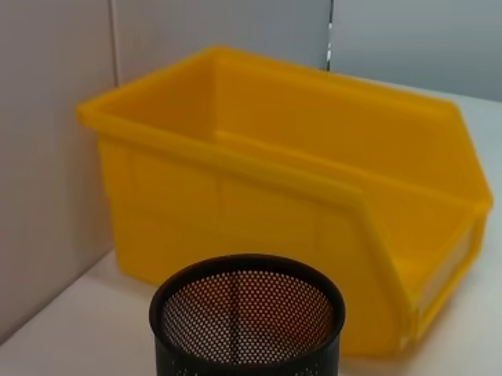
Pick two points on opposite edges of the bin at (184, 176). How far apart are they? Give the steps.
Real size: about 24.0 cm
Opposite edges: (101, 156), (479, 248)
Apparent size = sqrt((479 - 101)^2 + (248 - 156)^2) = 389 px
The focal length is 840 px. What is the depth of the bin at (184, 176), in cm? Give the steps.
Depth = focal length * real size / apparent size = 840 * 24.0 / 389 = 51.8 cm
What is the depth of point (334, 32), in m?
0.895
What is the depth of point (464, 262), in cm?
53.1
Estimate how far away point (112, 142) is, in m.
0.489
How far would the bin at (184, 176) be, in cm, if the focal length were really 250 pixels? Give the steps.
Depth = focal length * real size / apparent size = 250 * 24.0 / 389 = 15.4 cm
